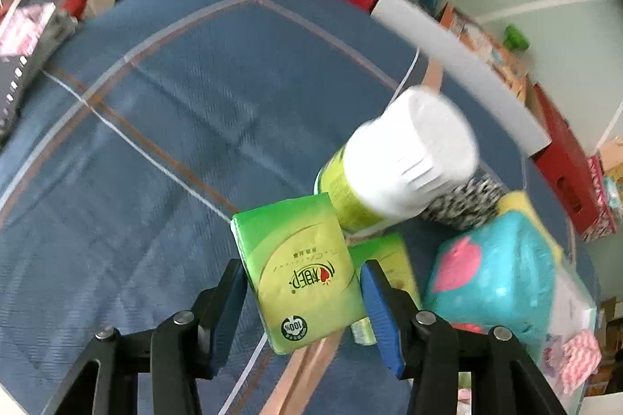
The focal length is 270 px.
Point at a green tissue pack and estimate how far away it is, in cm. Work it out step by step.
Location: (296, 258)
Opposite edges: (277, 202), (322, 337)
Size in pixels = √((322 - 277)² + (337 - 202)²) = 142 px
Real size ≈ 6.1 cm
Depth = focal length × real size / size in pixels = 270 × 6.1 / 142 = 11.6 cm
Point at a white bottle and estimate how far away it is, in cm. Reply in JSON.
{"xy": [412, 154], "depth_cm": 10.3}
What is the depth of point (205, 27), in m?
0.211
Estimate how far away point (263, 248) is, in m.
0.110
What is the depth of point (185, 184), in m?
0.162
